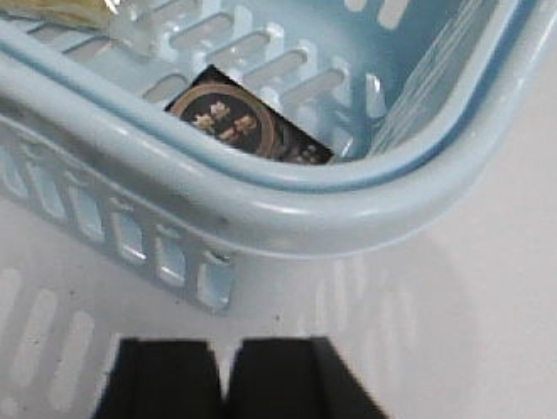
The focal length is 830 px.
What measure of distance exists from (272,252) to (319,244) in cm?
1.2

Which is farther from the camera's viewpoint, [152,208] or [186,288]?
[186,288]

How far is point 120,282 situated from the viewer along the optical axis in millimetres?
370

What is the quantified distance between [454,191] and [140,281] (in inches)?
7.95

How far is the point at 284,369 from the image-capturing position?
108 millimetres

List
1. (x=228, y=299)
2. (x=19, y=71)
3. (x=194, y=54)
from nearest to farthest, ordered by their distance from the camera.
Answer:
1. (x=19, y=71)
2. (x=228, y=299)
3. (x=194, y=54)

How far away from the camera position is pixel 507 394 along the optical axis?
14.83 inches

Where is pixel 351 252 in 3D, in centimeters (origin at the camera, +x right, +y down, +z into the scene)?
(1.8, 1.0, 20.3)

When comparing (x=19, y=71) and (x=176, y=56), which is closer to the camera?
(x=19, y=71)

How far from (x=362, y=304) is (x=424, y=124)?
187 mm

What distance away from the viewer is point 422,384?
37.3 cm

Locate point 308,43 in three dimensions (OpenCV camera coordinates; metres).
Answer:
(0.015, -0.086, 0.430)

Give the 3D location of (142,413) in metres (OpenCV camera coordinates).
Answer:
(-0.016, 0.023, 0.096)

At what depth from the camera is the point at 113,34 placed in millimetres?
415

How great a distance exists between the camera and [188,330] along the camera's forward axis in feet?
1.20

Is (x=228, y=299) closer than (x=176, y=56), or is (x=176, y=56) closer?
(x=228, y=299)

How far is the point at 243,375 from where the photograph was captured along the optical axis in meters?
0.11

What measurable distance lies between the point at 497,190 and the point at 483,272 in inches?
1.77

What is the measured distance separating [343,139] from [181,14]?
107 millimetres

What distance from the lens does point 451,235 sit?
0.40 metres

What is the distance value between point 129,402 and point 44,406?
0.27m

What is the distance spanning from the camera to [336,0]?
0.42 metres

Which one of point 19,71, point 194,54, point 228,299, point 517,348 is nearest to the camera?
point 19,71
